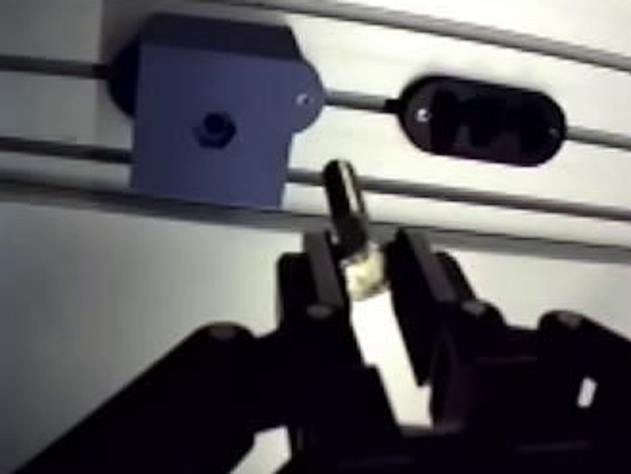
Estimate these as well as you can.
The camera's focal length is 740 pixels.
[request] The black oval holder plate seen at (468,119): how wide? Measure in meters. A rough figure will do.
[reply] 0.04 m
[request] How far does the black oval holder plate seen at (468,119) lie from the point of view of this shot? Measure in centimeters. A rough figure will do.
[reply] 40 cm
